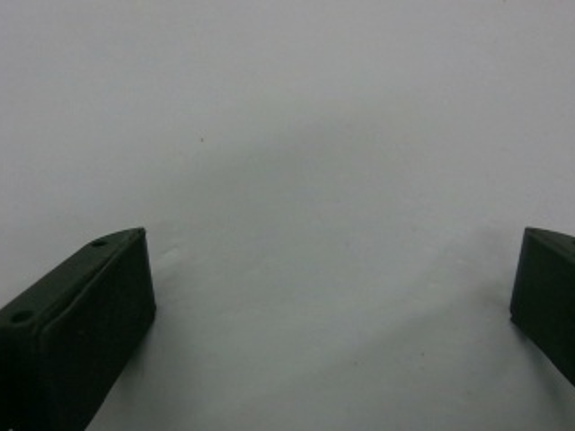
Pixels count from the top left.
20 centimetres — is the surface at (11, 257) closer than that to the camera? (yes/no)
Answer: yes
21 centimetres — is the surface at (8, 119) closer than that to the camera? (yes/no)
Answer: yes
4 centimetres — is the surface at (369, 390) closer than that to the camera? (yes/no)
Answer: no
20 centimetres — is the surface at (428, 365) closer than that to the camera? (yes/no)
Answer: yes
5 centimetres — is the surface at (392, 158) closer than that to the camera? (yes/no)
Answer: no
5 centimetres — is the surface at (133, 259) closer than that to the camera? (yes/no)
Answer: no
